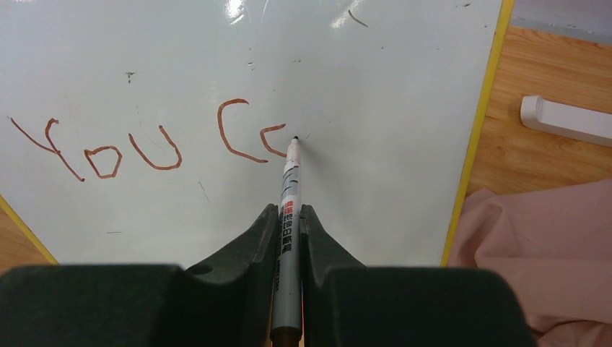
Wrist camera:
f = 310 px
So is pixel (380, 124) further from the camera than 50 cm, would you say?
Nope
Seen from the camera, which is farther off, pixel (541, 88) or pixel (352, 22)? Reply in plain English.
Comparing how far pixel (541, 88) and pixel (352, 22) are from the camera, the farther is pixel (541, 88).
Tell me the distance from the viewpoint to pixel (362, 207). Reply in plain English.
The distance between the lens and pixel (362, 207) is 23.8 cm.
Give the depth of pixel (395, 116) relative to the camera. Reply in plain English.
From the viewpoint of this photo, pixel (395, 116) is 19.8 cm away.
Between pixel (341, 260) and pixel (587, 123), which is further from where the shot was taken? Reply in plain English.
Checking pixel (587, 123) against pixel (341, 260), the farther from the camera turns out to be pixel (587, 123).
